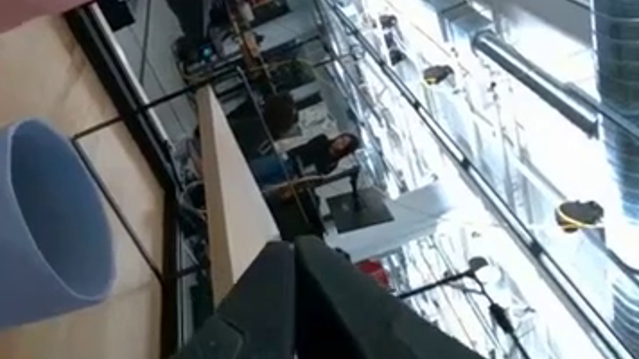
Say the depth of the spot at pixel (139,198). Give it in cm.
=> The spot at pixel (139,198) sits about 68 cm away.
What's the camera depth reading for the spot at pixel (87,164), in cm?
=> The camera is 55 cm from the spot at pixel (87,164).
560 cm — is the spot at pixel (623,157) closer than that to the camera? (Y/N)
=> Y
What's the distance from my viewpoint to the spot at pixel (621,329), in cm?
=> 381 cm from the camera.
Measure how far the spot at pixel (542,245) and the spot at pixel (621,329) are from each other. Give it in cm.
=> It comes to 79 cm.
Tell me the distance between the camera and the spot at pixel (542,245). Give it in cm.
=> Maybe 444 cm.
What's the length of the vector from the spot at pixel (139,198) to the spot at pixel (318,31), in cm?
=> Around 410 cm.
